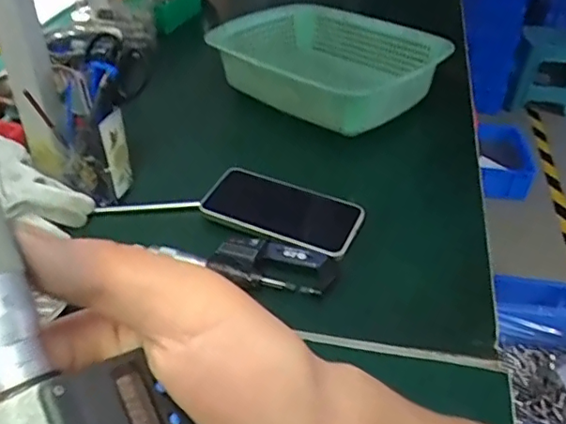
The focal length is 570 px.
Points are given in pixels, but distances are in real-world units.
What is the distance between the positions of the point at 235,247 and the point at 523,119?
1611 mm

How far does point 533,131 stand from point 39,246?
1904mm

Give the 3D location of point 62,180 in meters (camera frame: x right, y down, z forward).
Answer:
(-0.222, -0.032, 0.573)

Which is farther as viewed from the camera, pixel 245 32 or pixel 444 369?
pixel 245 32

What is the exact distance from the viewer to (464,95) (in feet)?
2.447

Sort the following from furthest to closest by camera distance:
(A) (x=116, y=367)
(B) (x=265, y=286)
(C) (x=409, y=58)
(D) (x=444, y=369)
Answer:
1. (C) (x=409, y=58)
2. (B) (x=265, y=286)
3. (D) (x=444, y=369)
4. (A) (x=116, y=367)

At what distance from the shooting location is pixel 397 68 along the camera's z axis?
0.748 metres

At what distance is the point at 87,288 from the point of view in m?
0.146

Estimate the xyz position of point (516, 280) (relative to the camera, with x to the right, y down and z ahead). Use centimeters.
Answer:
(55.1, 16.0, 134.3)

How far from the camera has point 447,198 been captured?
0.651m

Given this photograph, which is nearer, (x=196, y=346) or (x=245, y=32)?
(x=196, y=346)

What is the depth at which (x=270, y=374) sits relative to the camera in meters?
0.154

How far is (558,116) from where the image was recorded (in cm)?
212.8

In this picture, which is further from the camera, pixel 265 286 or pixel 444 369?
pixel 265 286

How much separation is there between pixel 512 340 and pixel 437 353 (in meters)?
0.707

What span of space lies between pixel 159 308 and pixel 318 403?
0.056m

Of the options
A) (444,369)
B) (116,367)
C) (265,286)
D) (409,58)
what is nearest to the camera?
(116,367)

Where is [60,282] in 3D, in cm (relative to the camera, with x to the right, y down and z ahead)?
(-5.7, 1.8, 14.5)

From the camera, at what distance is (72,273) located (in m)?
0.145

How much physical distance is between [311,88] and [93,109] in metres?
0.239

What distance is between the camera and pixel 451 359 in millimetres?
437

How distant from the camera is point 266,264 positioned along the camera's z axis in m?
0.513

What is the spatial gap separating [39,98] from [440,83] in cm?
47.1
